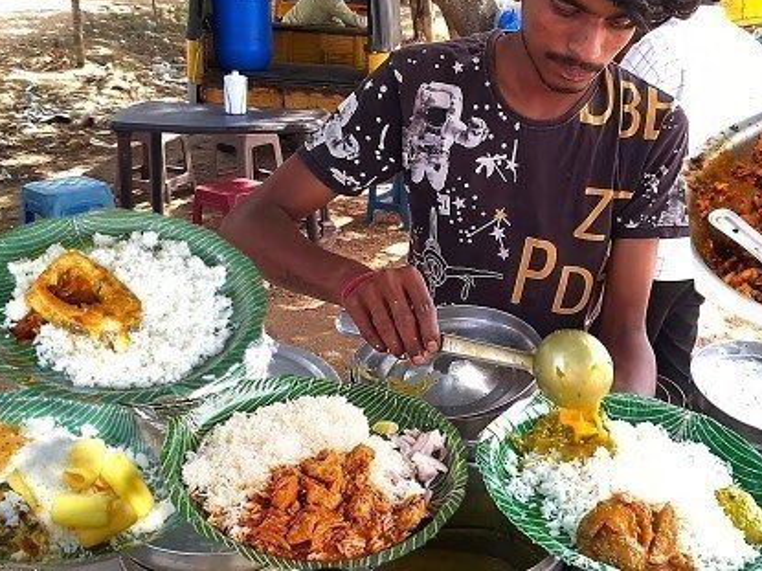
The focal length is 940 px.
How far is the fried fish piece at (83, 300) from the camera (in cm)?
138.1
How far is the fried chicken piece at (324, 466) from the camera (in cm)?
123.9
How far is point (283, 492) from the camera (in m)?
1.20
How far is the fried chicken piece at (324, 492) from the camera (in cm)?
119.7
